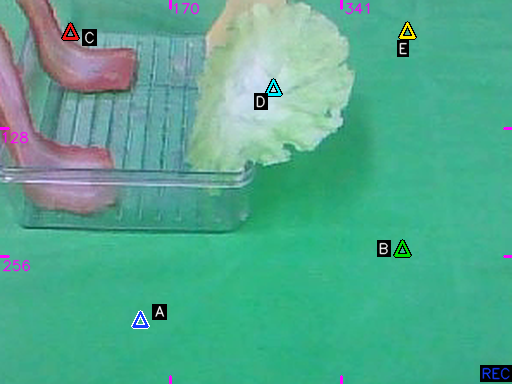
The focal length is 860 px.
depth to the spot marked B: 45.7 cm
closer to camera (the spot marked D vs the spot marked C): the spot marked D
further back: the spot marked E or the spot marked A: the spot marked E
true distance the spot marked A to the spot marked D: 13.8 cm
